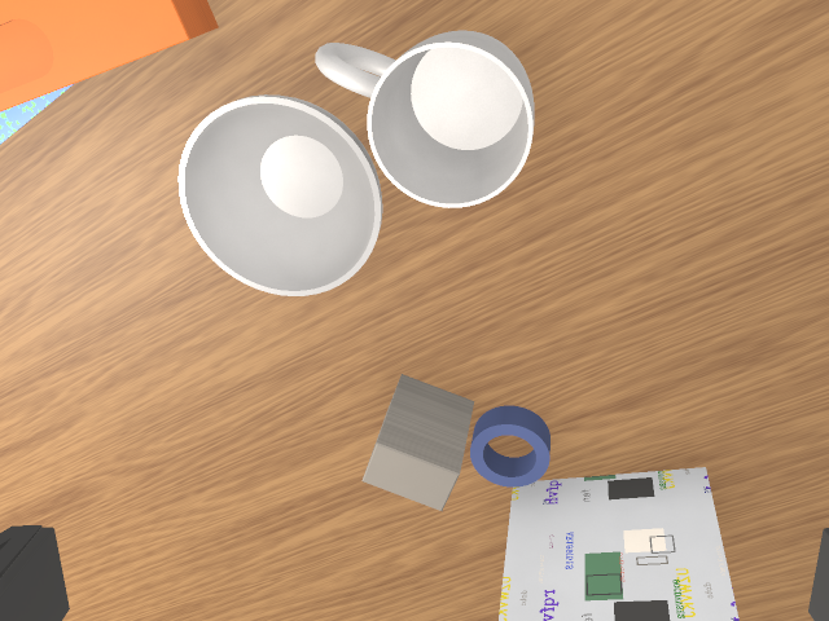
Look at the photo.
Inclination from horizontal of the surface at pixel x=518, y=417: 90°
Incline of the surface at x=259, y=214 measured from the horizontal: 40°
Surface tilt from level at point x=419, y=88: 1°
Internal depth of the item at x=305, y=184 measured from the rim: 3.8 centimetres
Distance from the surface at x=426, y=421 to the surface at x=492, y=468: 6.2 centimetres
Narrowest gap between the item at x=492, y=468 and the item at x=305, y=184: 12.8 centimetres
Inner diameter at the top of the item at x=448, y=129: 6.8 centimetres
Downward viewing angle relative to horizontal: 59°
